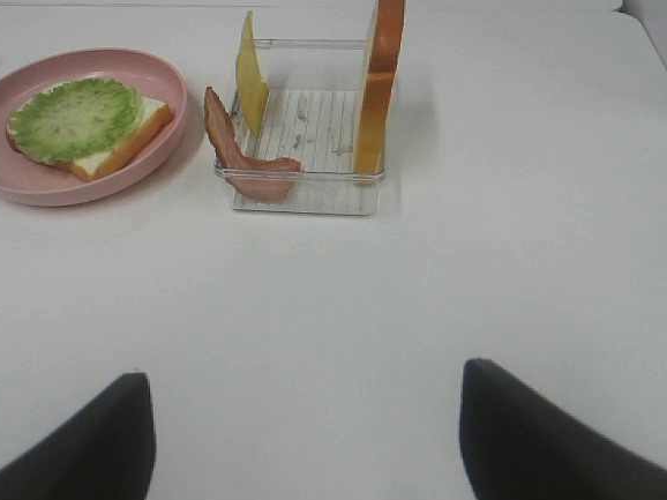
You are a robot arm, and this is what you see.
<question>Does the bread slice at column 386, row 23 lie left or right of the jaws?</question>
<answer>right</answer>
<question>How much do I need to move up or down, in my own frame, to center the gripper on the bread slice at column 386, row 23?</question>
<answer>up: 7.9 cm</answer>
